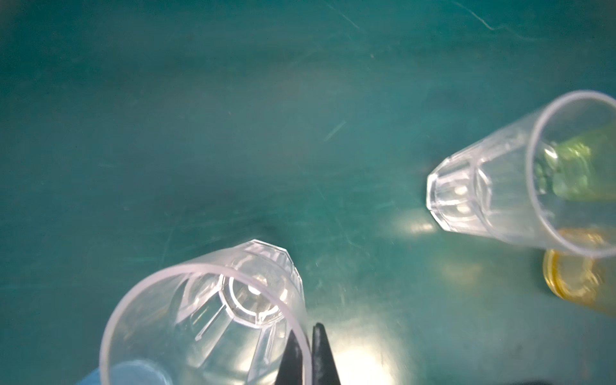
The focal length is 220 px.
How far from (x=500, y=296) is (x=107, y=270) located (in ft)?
1.10

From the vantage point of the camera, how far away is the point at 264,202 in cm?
17.8

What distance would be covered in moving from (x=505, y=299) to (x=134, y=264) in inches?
12.78

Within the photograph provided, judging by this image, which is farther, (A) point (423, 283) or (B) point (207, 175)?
(A) point (423, 283)

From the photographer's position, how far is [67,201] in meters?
0.16

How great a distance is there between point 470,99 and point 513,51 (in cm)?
7.0

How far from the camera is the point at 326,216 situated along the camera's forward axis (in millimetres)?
184

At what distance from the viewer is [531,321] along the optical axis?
206 millimetres

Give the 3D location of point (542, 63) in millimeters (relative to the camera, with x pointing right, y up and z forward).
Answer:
(241, 141, 218)

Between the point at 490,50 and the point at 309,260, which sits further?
the point at 490,50

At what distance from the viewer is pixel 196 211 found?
0.17 metres

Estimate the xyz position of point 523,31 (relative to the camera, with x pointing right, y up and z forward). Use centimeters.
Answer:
(22.0, 17.0, 21.6)

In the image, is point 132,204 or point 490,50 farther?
point 490,50

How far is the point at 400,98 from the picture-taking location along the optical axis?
19.7cm

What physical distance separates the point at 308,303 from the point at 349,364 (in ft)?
0.20

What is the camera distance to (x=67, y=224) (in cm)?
15.9

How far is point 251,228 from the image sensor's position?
0.17 metres
